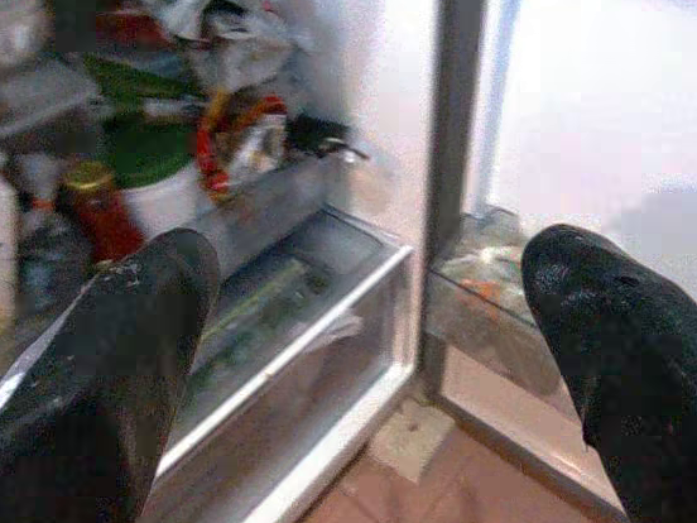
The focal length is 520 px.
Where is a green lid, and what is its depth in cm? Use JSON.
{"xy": [145, 152], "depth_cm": 48.9}
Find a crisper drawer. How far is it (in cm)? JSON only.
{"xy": [301, 340], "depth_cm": 55.5}
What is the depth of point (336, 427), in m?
0.75
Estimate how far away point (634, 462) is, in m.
0.07
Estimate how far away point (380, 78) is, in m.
0.52
